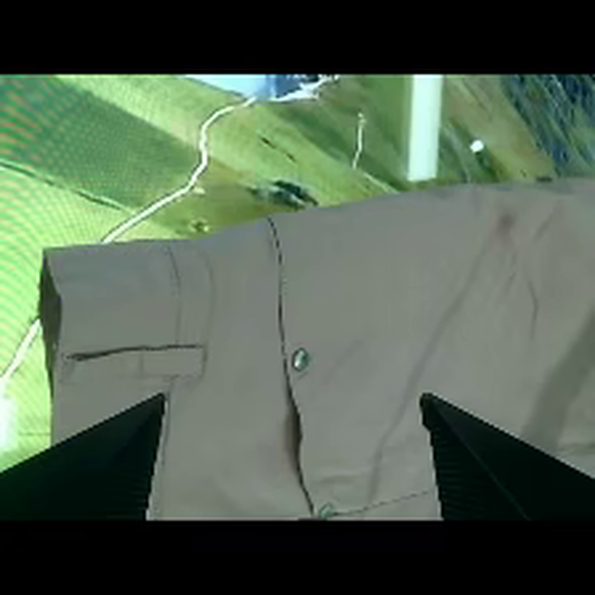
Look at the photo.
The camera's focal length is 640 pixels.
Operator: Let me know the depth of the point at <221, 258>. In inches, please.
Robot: 11.0
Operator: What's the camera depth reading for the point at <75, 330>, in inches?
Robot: 9.6
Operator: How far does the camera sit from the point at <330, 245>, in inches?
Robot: 12.2
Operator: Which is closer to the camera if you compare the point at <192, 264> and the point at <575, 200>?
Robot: point at <192, 264>
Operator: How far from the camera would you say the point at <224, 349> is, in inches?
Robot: 11.3
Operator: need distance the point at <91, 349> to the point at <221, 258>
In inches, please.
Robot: 2.7
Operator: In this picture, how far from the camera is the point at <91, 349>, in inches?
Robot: 9.9
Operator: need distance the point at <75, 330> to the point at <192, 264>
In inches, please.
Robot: 2.2
